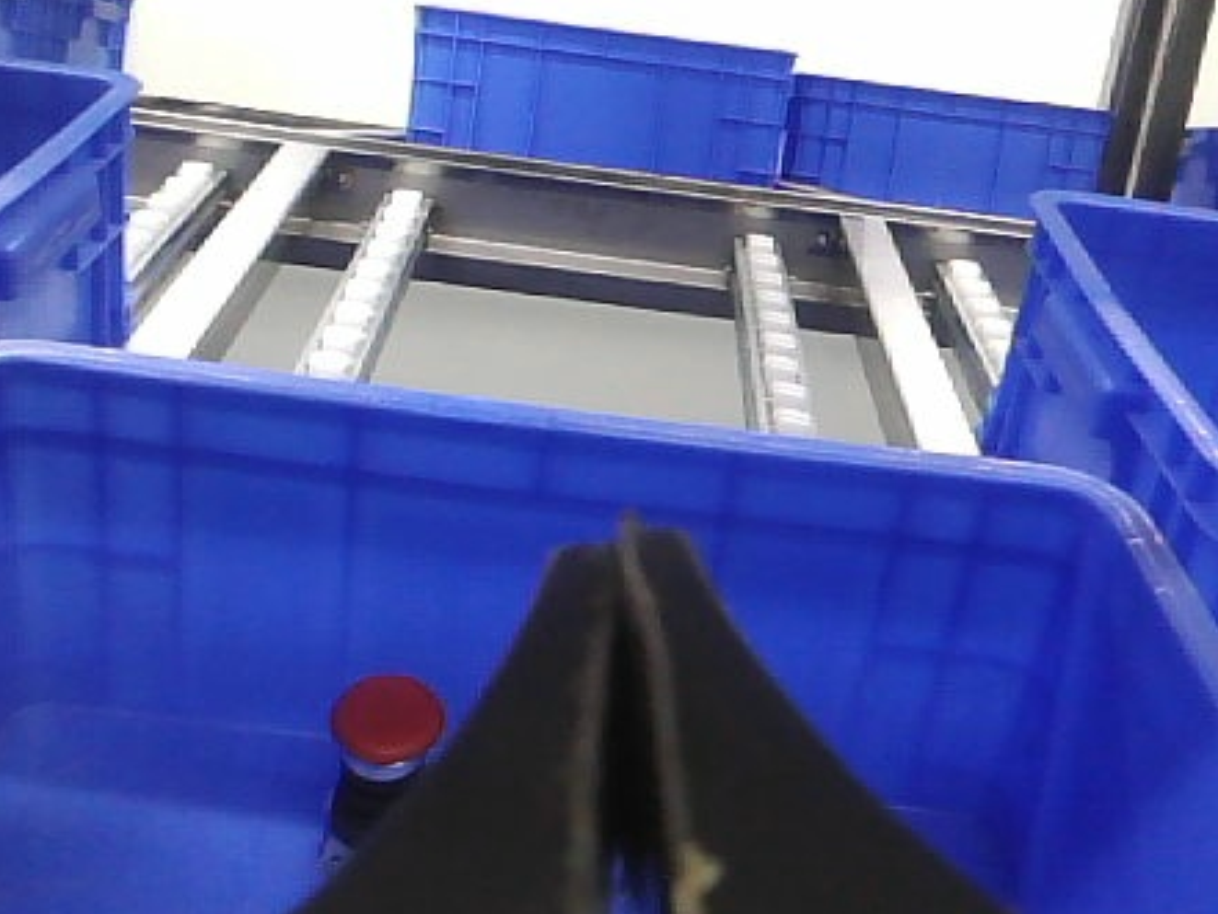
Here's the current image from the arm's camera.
The blue crate @ (506, 86) stays put; to reach it, must the red button move farther from the camera or closer to it?
Answer: farther
The red button won't move. To reach it, does the blue crate @ (506, 86) go up or down in the image?
Answer: down
Imagine someone sliding the large bright-blue plastic crate @ (40, 644) over to the blue crate @ (506, 86). Right or left, in the image?
Answer: right
